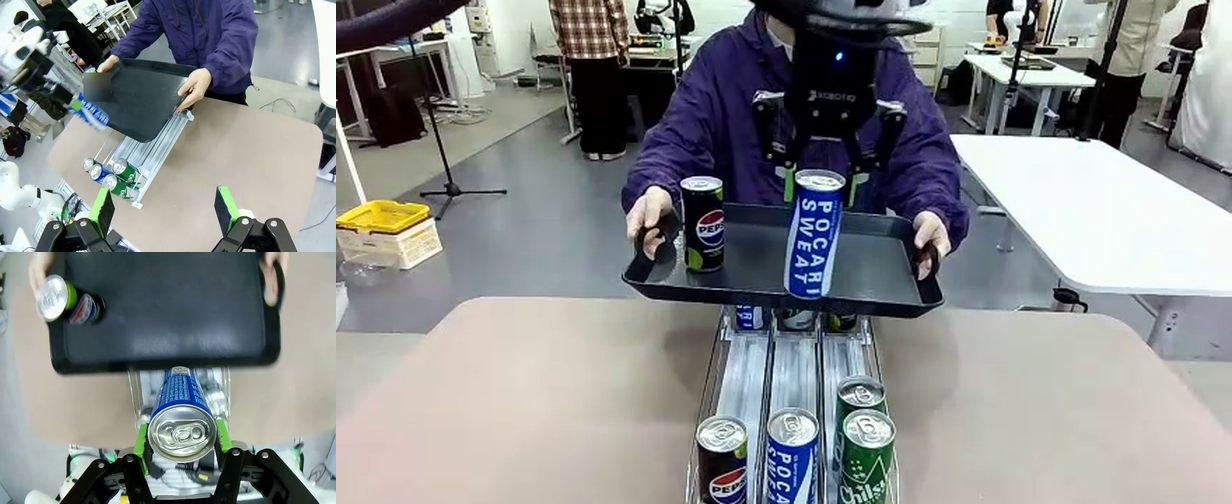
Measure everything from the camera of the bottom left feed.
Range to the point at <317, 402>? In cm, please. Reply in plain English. The camera sees the point at <317, 402> at a depth of 46.3 cm.
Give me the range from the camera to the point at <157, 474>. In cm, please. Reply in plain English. The depth of the point at <157, 474> is 73.2 cm.
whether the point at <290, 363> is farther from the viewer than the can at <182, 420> yes
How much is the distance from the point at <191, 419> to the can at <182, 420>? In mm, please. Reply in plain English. The straight-line distance between the point at <191, 419> and the can at <182, 420> is 6 mm.
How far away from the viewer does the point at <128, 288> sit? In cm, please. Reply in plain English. The estimated depth of the point at <128, 288> from the camera is 29.6 cm.
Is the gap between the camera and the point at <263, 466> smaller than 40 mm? no
